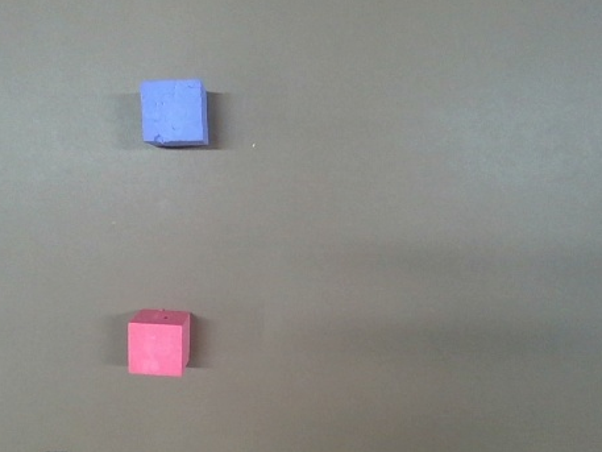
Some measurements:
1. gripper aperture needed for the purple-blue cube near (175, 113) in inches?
2.6
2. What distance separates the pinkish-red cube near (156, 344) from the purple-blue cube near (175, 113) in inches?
9.6
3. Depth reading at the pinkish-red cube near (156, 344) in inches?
22.0
